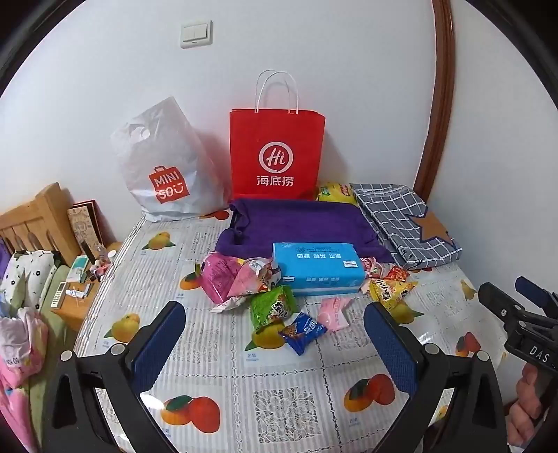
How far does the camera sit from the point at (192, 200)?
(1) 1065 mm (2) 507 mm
(2)
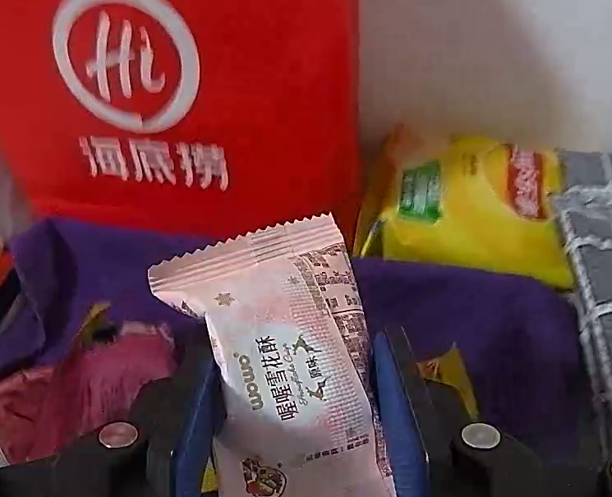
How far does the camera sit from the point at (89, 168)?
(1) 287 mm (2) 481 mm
(1)
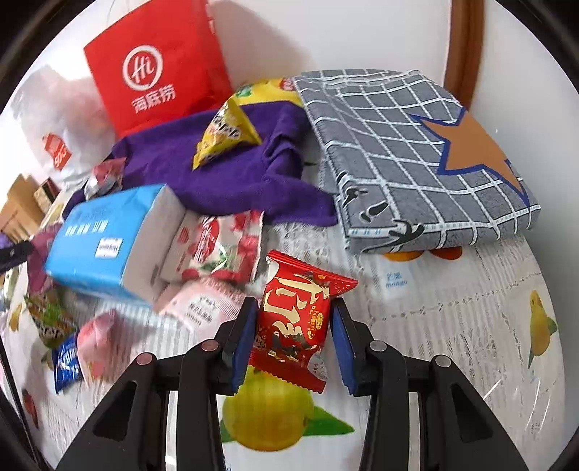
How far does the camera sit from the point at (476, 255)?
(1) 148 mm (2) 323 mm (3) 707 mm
(1)
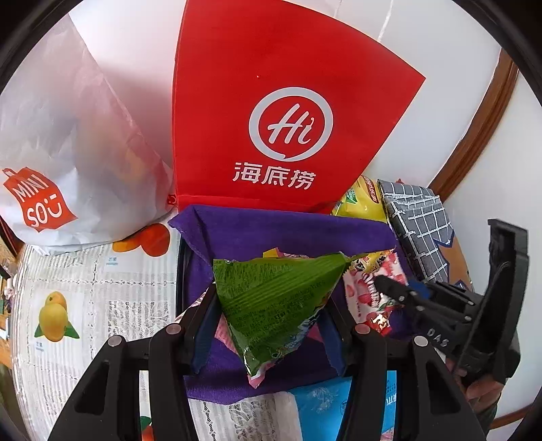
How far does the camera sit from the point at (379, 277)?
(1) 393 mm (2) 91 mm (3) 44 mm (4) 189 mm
(4)
